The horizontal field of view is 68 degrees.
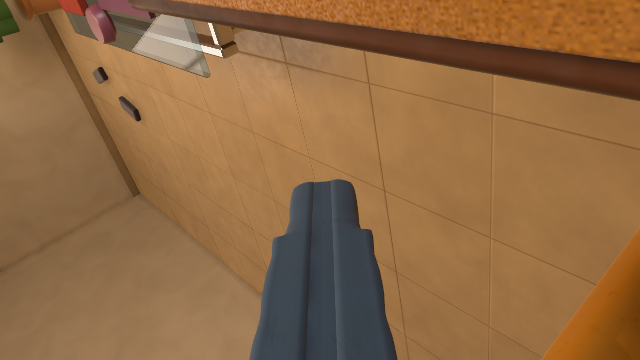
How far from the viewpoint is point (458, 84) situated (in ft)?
4.24

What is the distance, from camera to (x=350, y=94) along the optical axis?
1669 mm

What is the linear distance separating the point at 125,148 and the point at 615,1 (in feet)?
17.24

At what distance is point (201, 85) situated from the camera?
2619 millimetres

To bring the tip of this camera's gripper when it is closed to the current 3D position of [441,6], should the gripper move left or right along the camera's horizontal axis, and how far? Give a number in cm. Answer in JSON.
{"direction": "right", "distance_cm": 8.0}

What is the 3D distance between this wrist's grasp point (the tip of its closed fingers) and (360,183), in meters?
1.76

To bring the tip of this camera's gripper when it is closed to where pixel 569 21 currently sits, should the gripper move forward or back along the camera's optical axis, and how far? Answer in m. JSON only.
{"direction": "forward", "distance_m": 0.091}

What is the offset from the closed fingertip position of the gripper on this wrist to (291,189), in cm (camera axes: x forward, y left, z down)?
(227.1, 14.9, 4.1)

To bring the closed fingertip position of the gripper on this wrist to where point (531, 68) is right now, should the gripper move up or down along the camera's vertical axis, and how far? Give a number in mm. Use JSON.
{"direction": "up", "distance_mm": 79}

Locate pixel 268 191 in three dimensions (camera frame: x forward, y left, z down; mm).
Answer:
(2682, 293, 65)

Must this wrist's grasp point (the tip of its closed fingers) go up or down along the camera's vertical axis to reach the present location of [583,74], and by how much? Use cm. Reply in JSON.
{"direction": "up", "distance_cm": 7.0}

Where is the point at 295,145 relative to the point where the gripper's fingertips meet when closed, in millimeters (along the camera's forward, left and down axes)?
(1996, 114, -166)

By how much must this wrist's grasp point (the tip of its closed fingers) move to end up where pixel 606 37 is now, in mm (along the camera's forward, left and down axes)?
(81, -150, -83)

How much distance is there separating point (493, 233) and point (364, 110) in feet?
1.95

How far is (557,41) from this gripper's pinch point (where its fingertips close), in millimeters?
190

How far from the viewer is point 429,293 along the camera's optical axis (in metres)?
1.96

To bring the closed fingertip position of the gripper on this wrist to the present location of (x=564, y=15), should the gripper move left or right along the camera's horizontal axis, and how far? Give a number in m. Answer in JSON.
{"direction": "right", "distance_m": 0.133}

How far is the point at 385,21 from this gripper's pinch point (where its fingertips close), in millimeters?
235

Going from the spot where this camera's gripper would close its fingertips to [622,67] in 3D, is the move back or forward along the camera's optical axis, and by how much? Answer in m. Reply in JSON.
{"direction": "forward", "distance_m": 0.091}

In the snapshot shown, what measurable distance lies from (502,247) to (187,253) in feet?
11.97
